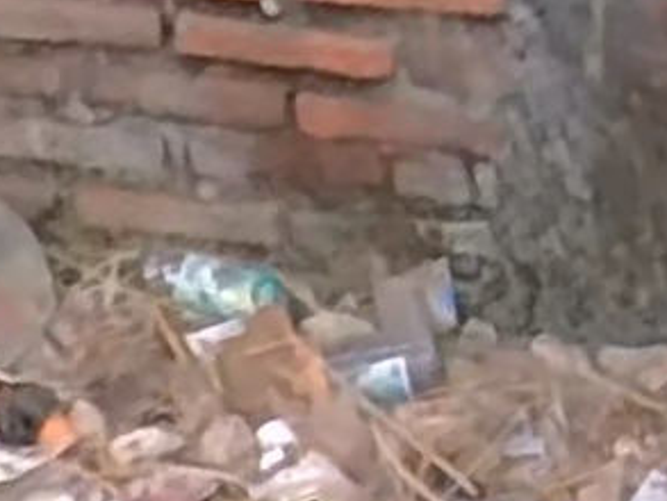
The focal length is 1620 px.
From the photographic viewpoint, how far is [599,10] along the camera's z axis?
1481 millimetres

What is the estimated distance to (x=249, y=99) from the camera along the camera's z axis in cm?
160.1

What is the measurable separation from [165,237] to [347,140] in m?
0.217

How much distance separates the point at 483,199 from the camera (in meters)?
1.575

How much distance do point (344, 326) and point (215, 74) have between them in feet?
0.903

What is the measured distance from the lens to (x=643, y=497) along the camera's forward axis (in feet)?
4.406

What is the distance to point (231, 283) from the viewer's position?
1.609m

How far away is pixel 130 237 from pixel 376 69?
31.6 cm

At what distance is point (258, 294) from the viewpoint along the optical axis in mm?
1599

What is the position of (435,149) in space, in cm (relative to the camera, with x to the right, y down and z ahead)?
(9.9, -9.8, 156.8)

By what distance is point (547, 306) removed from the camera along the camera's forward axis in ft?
5.246

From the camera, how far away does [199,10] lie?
5.195 feet

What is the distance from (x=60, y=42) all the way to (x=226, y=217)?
9.12 inches

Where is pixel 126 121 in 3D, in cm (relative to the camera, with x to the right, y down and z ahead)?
(-20.0, -12.7, 163.9)

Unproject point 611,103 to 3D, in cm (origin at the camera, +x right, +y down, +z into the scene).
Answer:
(26.2, -13.9, 151.7)

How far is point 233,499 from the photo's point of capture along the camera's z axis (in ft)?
4.549

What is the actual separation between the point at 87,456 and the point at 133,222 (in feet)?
1.031

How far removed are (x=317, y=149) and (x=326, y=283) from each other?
0.137 metres
